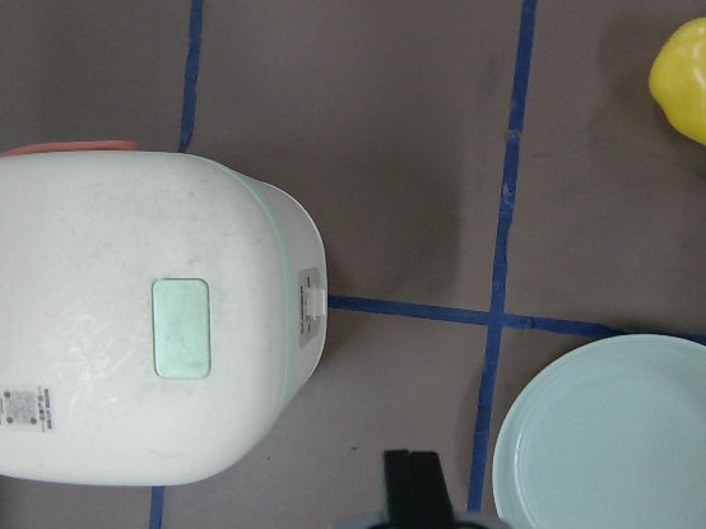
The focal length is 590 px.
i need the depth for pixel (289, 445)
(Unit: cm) 45.8 centimetres
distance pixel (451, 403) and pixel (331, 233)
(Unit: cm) 15.5 centimetres
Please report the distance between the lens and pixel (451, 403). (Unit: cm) 43.7 centimetres
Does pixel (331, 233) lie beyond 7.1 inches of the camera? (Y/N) Y
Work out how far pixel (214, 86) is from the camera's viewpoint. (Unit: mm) 451 millimetres
